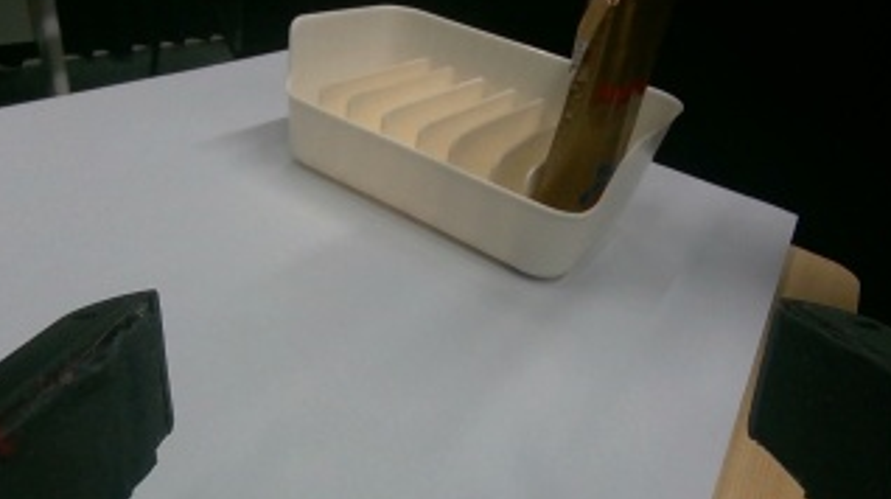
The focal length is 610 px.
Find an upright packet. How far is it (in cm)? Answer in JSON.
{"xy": [606, 79], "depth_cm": 30.7}
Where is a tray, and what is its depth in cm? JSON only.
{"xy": [444, 141], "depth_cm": 37.3}
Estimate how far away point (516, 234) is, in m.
0.34
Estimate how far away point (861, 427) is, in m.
0.07
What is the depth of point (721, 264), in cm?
41.7
